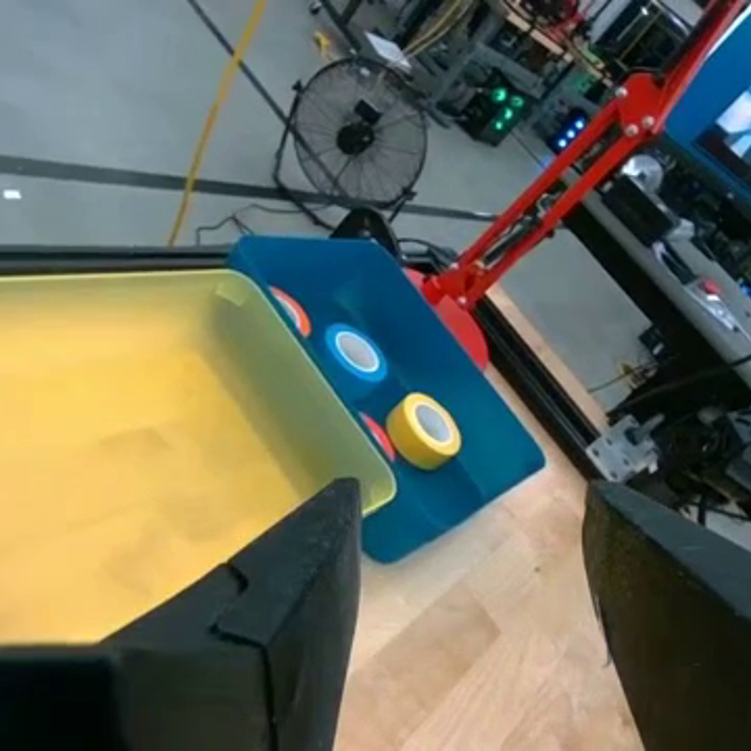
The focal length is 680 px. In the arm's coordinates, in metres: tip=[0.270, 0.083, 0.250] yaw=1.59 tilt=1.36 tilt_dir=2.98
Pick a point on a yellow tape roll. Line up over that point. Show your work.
Yellow tape roll: at (422, 426)
Going straight down, the gripper lands: below the picture
Error right in the picture ≈ 0.174 m
Error up in the picture ≈ 0.342 m
Picture right, in the arm's axes = (cos(yaw), sin(yaw)) = (cos(1.59), sin(1.59)) = (-0.019, 1.000)
Picture up, in the arm's axes = (-sin(yaw), cos(yaw)) = (-1.000, -0.019)
Move = error right × picture right + error up × picture up = 0.174 × (-0.019, 1.000) + 0.342 × (-1.000, -0.019) = (-0.345, 0.168) m
New position = tip + move = (0.270, 0.083) + (-0.345, 0.168) = (-0.075, 0.251) m
Length of the move = √((-0.345)² + 0.168²) = 0.384 m
Lined up before moving (within 0.02 m)? 0.384 ≥ 0.02, so no
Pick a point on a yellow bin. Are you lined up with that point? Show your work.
Yellow bin: at (55, 430)
Going straight down, the gripper lands: below the picture
Error right in the picture ≈ -0.056 m
Error up in the picture ≈ 0.201 m
Picture right, in the arm's axes = (cos(yaw), sin(yaw)) = (cos(1.59), sin(1.59)) = (-0.019, 1.000)
Picture up, in the arm's axes = (-sin(yaw), cos(yaw)) = (-1.000, -0.019)
Move = error right × picture right + error up × picture up = -0.056 × (-0.019, 1.000) + 0.201 × (-1.000, -0.019) = (-0.200, -0.060) m
New position = tip + move = (0.270, 0.083) + (-0.200, -0.060) = (0.070, 0.023) m
Length of the move = √((-0.200)² + (-0.060)²) = 0.209 m
Lined up (within 0.02 m)? 0.209 ≥ 0.02, so no
